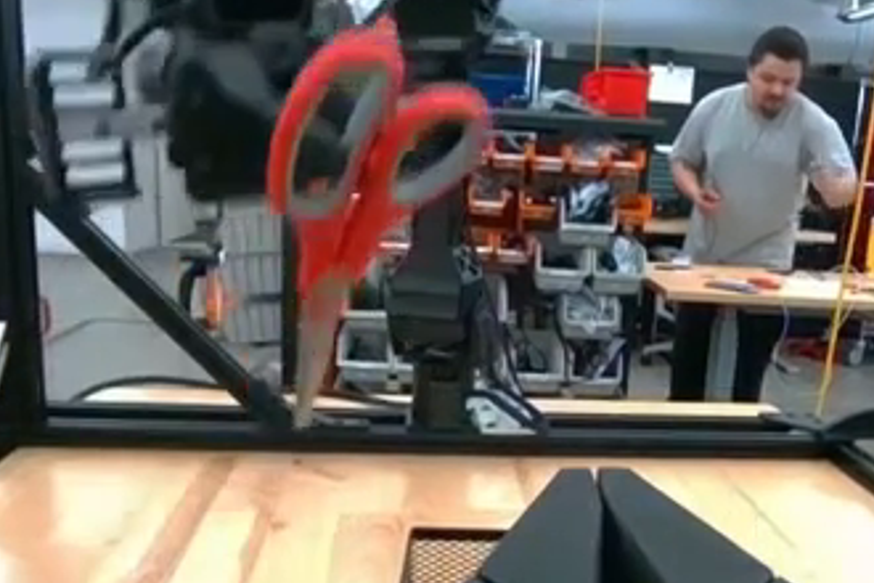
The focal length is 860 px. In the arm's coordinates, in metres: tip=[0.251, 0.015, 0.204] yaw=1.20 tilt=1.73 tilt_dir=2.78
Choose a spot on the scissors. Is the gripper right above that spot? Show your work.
Scissors: at (358, 197)
Where the gripper would land: below the image
Error right in the image ≈ -0.064 m
Error up in the image ≈ 0.206 m
Image right, in the arm's axes = (cos(yaw), sin(yaw)) = (cos(1.20), sin(1.20)) = (0.362, 0.932)
Image up, in the arm's axes = (-sin(yaw), cos(yaw)) = (-0.932, 0.362)
Move = error right × image right + error up × image up = -0.064 × (0.362, 0.932) + 0.206 × (-0.932, 0.362) = (-0.215, 0.015) m
Goal = tip + move = (0.251, 0.015) + (-0.215, 0.015) = (0.036, 0.030) m
Distance to move = √((-0.215)² + 0.015²) = 0.216 m
Lined up (within 0.02 m)? 0.216 ≥ 0.02, so no
